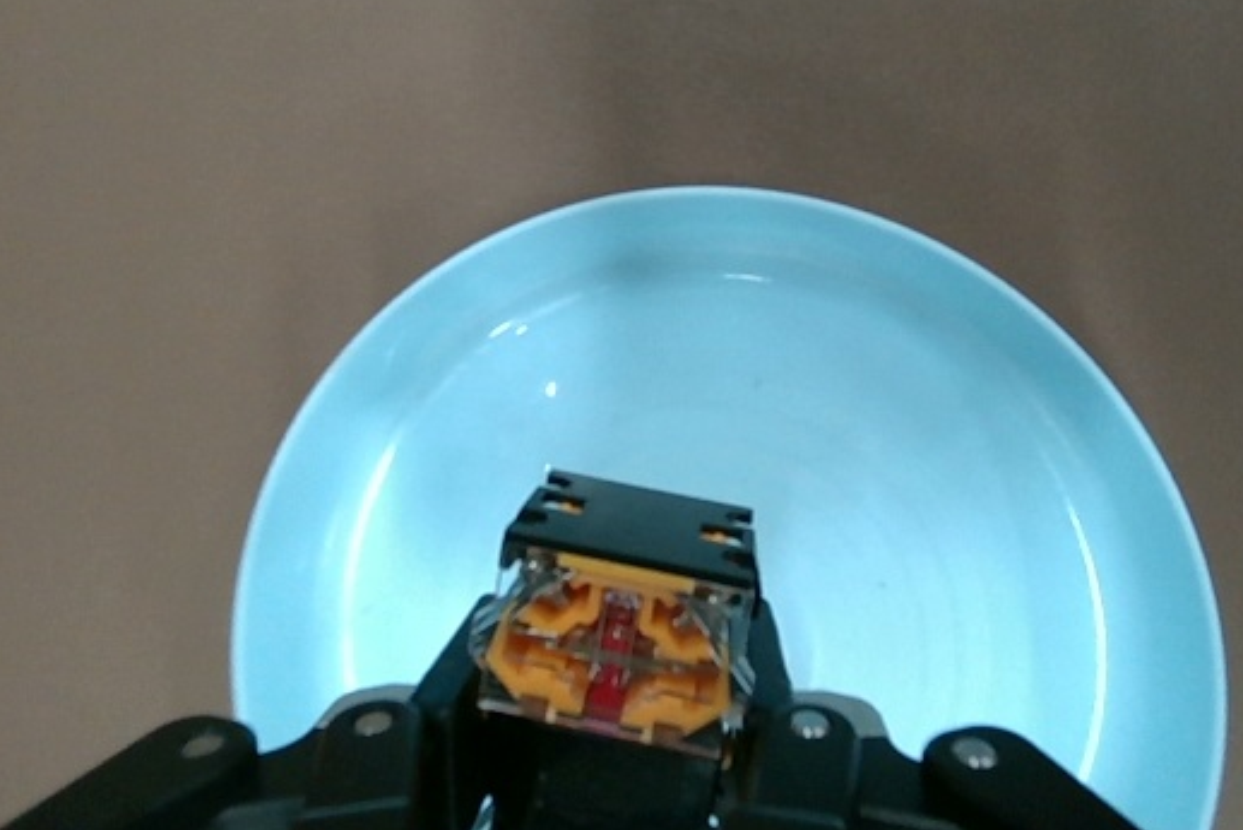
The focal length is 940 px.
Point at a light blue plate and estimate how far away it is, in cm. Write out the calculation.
Pixel: (977, 535)
Endpoints: (286, 438), (1201, 555)
Span in the image = √((1201 − 286)² + (555 − 438)²) = 922 px
Physical span ≈ 17.6 cm
Distance from the camera = focal length × physical span ÷ span in the image = 940 × 17.6 ÷ 922 = 17.9 cm
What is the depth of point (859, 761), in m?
0.114
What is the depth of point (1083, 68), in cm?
18.8
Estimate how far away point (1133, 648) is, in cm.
17.7
